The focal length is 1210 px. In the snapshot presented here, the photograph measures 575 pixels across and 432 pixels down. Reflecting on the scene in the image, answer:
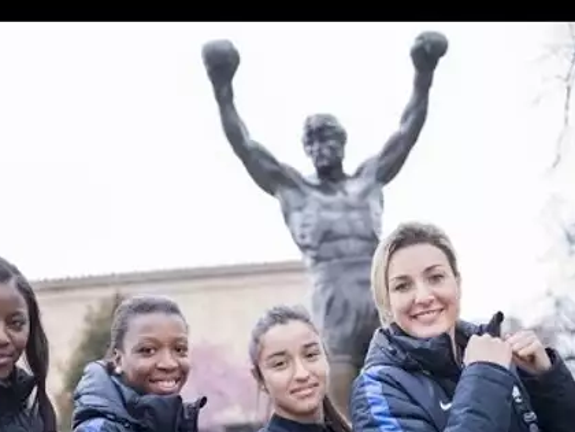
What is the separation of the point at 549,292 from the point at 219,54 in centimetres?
97

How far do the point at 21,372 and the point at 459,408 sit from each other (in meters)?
0.87

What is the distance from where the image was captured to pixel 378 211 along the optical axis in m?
2.83

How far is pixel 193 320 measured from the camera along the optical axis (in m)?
2.62

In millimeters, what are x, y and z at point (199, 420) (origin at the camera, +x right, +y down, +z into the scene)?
(-187, 433, 2554)

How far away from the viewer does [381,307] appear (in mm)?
2549

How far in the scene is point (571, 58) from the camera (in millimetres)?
2951

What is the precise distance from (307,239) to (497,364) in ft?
2.27

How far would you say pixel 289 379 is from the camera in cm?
242

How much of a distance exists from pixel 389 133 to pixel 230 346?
662 millimetres

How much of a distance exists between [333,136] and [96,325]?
72 centimetres

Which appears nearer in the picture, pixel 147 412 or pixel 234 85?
pixel 147 412

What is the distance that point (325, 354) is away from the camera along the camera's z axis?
250 centimetres

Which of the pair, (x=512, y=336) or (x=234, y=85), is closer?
(x=512, y=336)

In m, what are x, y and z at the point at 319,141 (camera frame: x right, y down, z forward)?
(0.08, -0.18, 2.86)

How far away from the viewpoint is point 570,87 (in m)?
2.95

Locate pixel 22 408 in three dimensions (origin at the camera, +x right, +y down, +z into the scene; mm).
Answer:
(-529, 383, 2391)

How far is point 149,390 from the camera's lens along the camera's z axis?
2.39m

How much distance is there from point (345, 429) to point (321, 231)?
1.88 ft

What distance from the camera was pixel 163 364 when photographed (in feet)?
7.92
